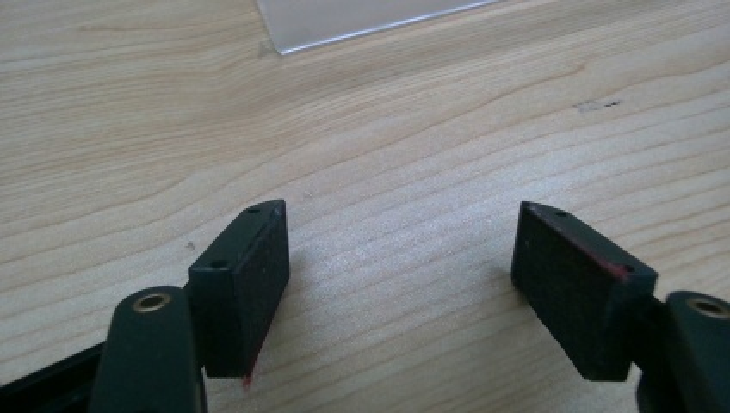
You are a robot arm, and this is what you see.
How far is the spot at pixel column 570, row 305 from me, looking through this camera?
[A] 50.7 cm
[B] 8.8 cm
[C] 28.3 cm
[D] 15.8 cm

B

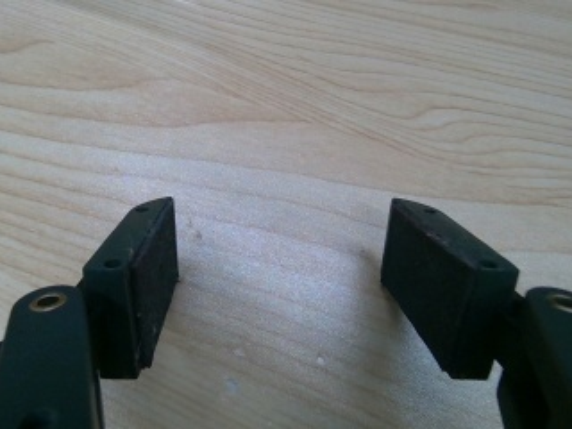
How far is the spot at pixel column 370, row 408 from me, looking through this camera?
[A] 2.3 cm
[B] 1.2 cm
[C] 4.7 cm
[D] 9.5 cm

D

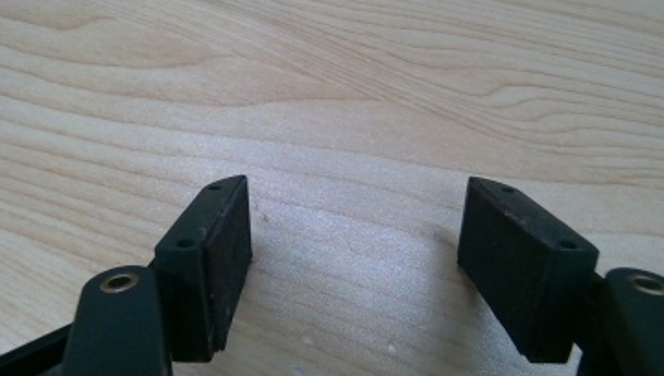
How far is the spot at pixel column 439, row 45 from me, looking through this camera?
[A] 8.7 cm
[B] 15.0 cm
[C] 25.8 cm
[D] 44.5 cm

B

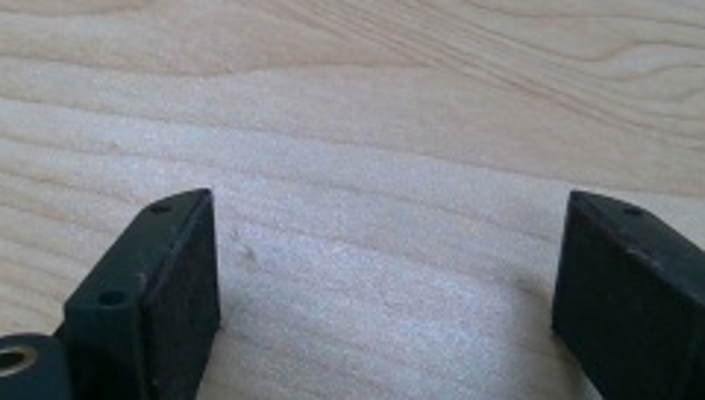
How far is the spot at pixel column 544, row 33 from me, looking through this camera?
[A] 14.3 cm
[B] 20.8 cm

A

